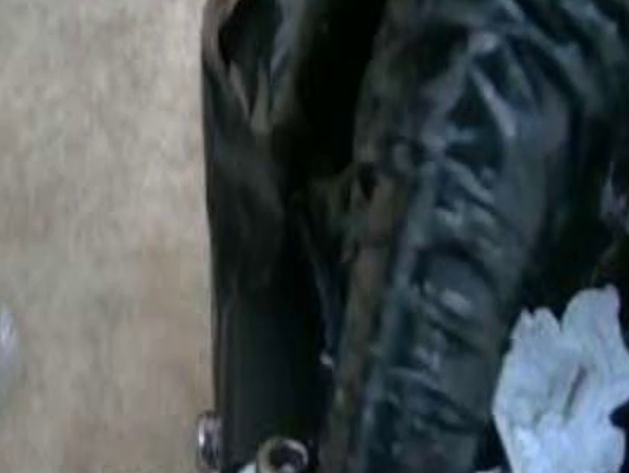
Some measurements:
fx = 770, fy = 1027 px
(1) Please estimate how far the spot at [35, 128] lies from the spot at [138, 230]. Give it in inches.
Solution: 3.9 inches
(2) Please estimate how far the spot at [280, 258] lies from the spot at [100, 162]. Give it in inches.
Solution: 18.4 inches
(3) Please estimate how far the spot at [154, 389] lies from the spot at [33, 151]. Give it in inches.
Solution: 6.6 inches
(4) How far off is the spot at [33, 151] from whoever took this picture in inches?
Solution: Roughly 22.0 inches from the viewpoint.
